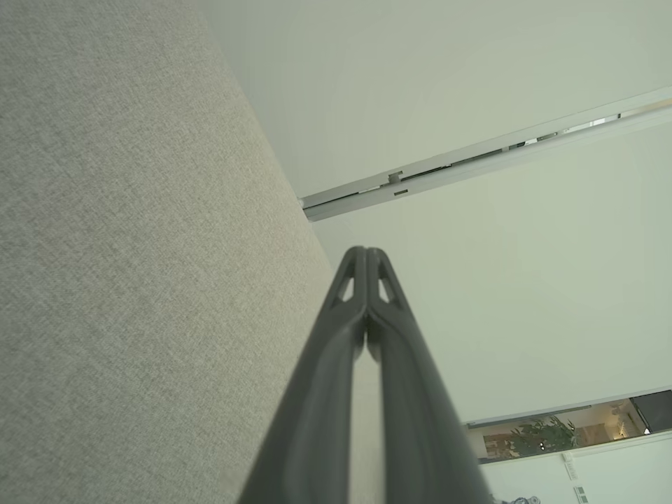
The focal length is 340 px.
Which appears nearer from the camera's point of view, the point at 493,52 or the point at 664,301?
the point at 493,52

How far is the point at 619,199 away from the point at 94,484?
40.31 inches

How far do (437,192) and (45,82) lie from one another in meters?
0.762

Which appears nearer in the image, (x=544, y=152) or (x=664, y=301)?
(x=544, y=152)

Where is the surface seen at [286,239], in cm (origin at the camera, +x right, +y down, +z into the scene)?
(-5.6, -1.5, 39.4)

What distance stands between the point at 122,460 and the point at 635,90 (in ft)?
3.120

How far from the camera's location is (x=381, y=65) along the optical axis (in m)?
0.679

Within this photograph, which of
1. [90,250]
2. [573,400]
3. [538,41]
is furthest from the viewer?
[573,400]

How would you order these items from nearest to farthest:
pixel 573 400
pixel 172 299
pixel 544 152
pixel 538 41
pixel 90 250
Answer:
pixel 90 250 < pixel 172 299 < pixel 538 41 < pixel 544 152 < pixel 573 400

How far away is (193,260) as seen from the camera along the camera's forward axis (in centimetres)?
24.2

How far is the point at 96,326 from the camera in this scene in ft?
0.568

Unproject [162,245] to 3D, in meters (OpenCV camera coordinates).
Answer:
(-0.109, -0.004, 0.220)

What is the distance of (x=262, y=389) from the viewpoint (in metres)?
0.280

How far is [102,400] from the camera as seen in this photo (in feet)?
0.555

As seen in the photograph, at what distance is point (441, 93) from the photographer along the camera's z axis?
69.4 cm

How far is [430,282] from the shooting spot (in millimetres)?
963

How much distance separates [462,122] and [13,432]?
2.611 ft

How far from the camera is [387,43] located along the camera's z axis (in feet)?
2.147

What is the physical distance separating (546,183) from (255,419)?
0.806m

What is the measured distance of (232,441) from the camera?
9.42 inches

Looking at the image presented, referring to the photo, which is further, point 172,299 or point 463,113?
point 463,113

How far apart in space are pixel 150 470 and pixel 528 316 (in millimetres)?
1045

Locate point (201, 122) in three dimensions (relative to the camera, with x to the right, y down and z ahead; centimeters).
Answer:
(-11.3, -11.0, 29.0)
